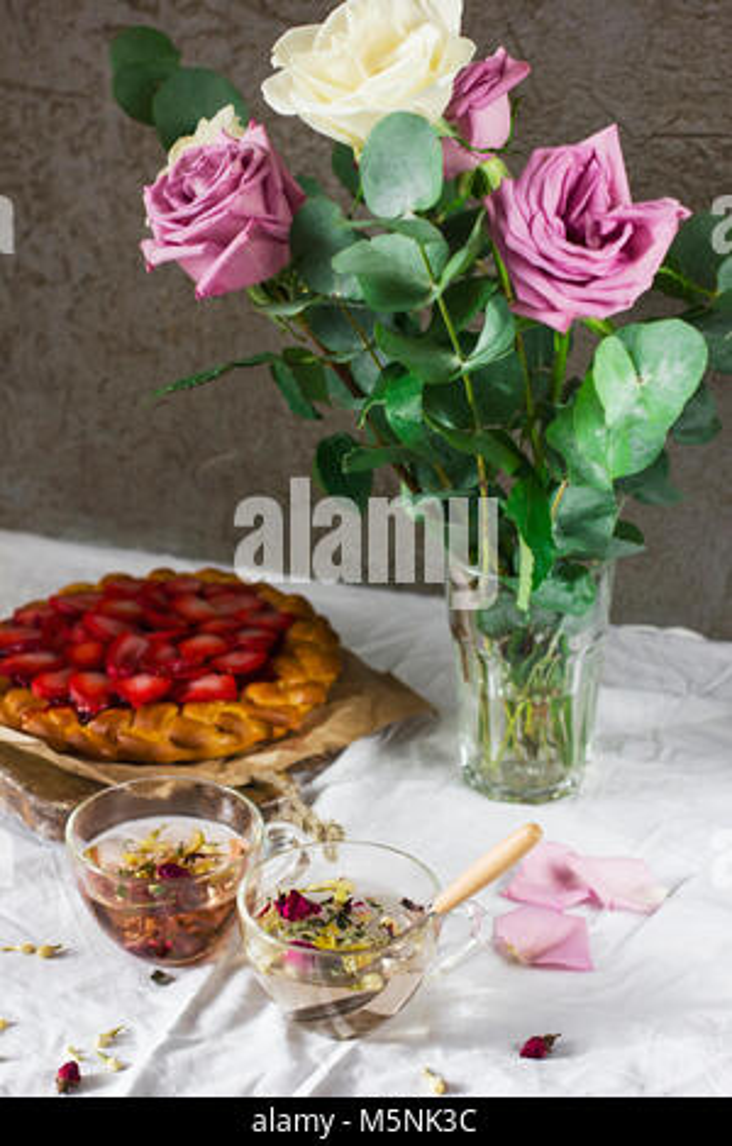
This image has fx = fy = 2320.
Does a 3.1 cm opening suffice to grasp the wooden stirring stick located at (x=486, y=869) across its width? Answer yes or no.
Yes
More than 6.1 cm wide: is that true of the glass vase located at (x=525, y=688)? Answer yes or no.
Yes
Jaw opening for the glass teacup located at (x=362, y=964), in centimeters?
11.9 cm
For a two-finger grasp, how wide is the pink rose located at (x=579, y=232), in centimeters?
9.6 cm
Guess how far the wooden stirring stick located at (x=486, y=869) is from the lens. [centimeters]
117.7 cm
